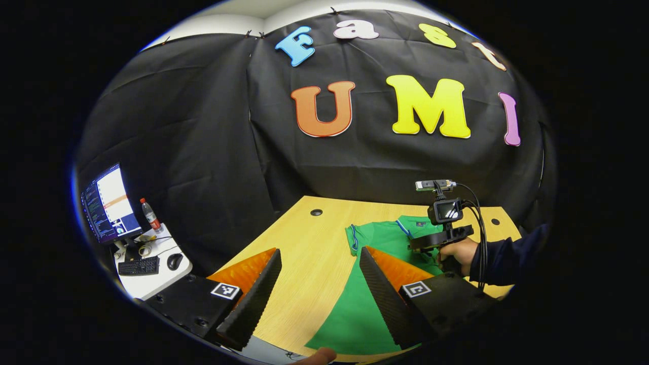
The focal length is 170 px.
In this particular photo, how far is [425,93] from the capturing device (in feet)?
1.41

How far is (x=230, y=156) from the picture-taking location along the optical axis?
2.274 ft

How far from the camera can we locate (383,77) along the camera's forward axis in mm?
479

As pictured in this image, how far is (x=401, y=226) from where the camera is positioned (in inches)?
20.04

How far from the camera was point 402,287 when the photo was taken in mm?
68

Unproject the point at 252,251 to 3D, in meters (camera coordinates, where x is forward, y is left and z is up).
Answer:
(0.465, 0.237, -0.251)

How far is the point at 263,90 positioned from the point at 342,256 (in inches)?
35.13

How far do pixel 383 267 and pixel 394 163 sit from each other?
576 millimetres

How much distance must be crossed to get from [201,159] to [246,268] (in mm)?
735

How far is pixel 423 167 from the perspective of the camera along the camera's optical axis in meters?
0.55

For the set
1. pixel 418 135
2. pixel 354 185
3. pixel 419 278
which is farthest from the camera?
pixel 354 185

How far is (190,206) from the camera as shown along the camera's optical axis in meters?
0.59

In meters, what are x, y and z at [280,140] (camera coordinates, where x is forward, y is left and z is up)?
(0.738, 0.206, 0.249)

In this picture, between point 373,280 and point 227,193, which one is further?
point 227,193

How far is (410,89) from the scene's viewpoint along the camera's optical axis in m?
0.45

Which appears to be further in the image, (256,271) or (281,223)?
(281,223)

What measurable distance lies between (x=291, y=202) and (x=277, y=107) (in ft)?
1.91

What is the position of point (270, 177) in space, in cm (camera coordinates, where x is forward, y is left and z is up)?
(85.6, 28.9, 5.2)

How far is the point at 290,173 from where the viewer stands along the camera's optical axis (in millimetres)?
824

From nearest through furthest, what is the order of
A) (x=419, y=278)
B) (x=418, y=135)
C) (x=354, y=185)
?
1. (x=419, y=278)
2. (x=418, y=135)
3. (x=354, y=185)

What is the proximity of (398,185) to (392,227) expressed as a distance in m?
0.22

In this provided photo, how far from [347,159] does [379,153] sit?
0.14 m
